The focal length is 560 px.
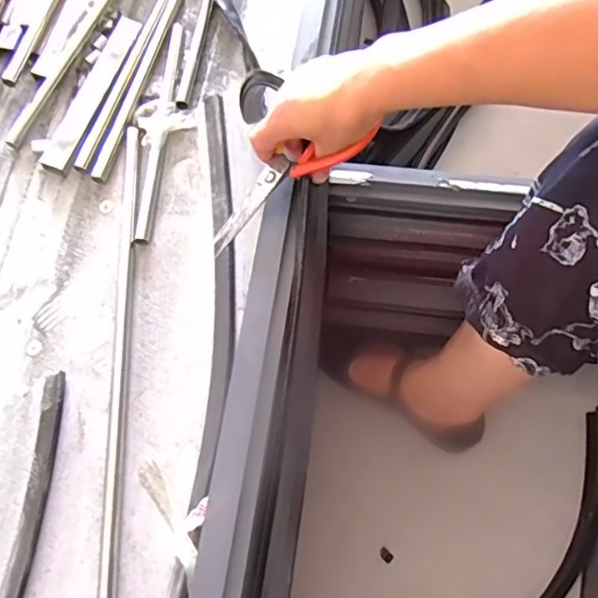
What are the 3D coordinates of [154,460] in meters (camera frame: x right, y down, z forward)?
(-0.190, 0.214, 0.739)

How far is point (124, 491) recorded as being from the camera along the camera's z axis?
0.72 meters

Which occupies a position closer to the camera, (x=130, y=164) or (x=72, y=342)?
(x=72, y=342)

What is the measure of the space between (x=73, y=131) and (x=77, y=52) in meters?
0.18

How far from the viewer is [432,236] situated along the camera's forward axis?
1.931 feet

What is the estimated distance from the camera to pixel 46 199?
906mm

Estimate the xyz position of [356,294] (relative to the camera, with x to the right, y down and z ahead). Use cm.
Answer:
(6.8, -0.5, 66.8)

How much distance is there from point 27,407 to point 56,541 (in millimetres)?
184

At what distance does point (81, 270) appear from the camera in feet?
2.81

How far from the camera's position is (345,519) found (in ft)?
2.28

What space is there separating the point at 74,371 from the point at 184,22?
2.195 ft

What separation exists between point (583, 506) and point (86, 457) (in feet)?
2.10

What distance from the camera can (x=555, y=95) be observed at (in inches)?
12.45

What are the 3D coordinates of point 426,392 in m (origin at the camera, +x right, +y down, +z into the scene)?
(0.148, 0.108, 0.649)

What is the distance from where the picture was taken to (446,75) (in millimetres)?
354

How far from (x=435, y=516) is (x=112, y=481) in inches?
16.45

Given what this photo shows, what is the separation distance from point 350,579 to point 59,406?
1.457 ft

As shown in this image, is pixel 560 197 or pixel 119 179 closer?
pixel 560 197

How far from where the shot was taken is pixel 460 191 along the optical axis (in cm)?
52.4

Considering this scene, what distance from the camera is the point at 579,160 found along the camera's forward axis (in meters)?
0.35

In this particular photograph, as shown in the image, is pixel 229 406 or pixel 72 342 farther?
pixel 72 342

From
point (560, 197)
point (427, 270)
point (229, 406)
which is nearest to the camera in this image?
point (560, 197)

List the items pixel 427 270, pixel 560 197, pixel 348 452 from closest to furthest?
1. pixel 560 197
2. pixel 427 270
3. pixel 348 452
